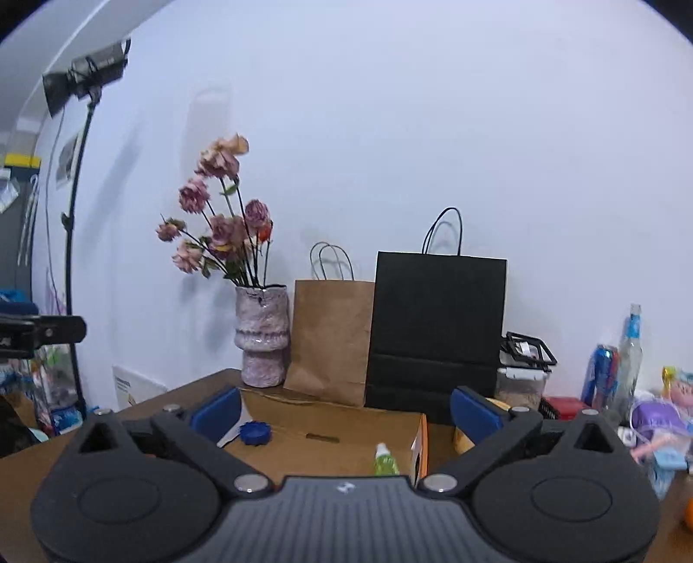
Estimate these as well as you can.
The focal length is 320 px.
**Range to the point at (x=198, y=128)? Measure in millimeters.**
approx. 872 mm

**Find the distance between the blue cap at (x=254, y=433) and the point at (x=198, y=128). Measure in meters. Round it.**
approx. 0.97 m

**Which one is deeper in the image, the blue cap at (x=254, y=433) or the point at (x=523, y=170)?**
the point at (x=523, y=170)

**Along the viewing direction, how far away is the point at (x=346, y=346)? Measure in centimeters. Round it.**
approx. 69 cm

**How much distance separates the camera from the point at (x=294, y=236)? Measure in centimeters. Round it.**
approx. 79 cm

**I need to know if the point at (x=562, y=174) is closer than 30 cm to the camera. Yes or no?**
no

